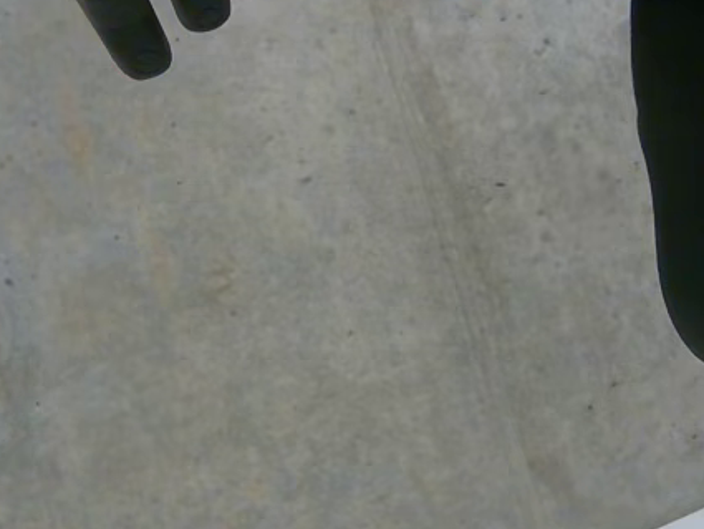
The camera's distance to the spot at (257, 60) comes out to 70.8 cm.
Along the camera's viewing axis, the spot at (643, 231) is 74.7 cm out.
The estimated depth of the spot at (148, 498) from the camera is 67.3 cm.
The spot at (449, 237) sits 72.0 cm from the camera.
